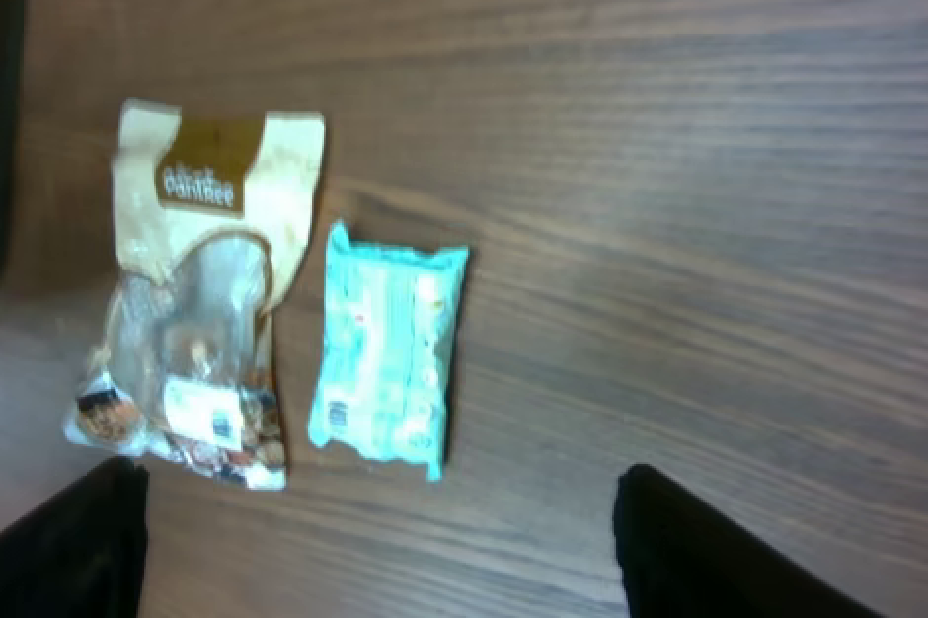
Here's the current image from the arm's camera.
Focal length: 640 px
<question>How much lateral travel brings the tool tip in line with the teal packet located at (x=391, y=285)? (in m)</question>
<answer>0.004 metres to the left</answer>
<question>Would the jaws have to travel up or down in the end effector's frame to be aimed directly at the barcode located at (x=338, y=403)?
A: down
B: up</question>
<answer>A</answer>
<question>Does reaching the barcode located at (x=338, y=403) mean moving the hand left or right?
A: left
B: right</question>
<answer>A</answer>
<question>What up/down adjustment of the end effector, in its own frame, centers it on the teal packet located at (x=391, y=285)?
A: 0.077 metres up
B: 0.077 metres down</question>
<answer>B</answer>
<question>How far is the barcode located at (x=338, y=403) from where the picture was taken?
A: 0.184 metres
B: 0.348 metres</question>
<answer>B</answer>
